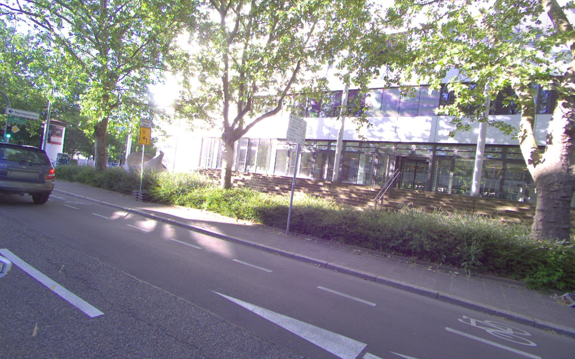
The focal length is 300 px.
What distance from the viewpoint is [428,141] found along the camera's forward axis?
63.3ft

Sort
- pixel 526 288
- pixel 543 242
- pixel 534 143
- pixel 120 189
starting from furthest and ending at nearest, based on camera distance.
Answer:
pixel 120 189
pixel 534 143
pixel 543 242
pixel 526 288

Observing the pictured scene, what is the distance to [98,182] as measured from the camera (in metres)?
16.1

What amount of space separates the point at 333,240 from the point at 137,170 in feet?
35.3

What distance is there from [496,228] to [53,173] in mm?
12455

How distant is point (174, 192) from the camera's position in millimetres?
12407

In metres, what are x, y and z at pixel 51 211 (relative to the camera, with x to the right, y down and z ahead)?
(-6.99, 0.67, 8.70)

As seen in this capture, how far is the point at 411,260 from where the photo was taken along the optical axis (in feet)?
24.4

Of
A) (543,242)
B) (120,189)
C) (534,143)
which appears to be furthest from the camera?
(120,189)

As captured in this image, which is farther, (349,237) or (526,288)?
(349,237)

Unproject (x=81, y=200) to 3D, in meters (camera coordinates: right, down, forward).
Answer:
(-8.61, 0.52, 12.24)

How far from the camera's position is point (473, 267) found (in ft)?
22.4

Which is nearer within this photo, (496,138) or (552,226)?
(552,226)

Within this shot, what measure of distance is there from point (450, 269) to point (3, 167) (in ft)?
39.0

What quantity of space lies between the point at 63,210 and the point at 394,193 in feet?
46.8

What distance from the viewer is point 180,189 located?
12.5 metres

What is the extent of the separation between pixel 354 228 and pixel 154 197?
889 centimetres

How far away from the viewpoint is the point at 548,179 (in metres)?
6.71

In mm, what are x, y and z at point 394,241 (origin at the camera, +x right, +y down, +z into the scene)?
(2790, 1380, 7812)

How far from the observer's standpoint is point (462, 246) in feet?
22.9

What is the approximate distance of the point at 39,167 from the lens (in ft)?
28.4

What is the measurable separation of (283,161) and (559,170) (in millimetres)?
21100
